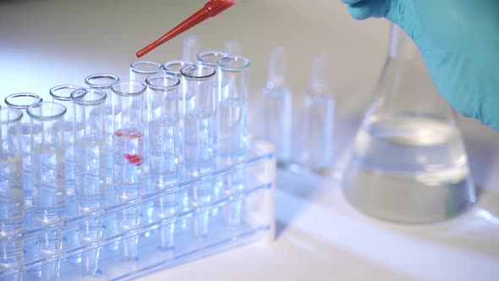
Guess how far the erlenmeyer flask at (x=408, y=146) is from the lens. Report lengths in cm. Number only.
59.6

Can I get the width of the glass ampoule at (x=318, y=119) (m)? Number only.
0.021

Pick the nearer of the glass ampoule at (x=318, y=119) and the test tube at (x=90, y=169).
test tube

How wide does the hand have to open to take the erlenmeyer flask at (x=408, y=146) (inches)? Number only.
2.7

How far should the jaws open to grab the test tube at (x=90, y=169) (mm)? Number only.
16

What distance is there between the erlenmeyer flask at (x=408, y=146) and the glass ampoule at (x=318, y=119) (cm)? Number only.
7.8

